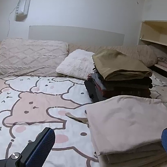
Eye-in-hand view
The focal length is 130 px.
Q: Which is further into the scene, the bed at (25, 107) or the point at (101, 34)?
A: the point at (101, 34)
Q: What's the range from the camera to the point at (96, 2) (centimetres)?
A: 127.2 cm
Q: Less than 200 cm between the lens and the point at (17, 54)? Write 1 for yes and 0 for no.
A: 1
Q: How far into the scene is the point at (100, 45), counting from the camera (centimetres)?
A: 137.7 cm
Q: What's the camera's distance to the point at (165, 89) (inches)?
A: 34.1 in
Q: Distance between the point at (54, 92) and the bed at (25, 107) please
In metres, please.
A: 0.216 m
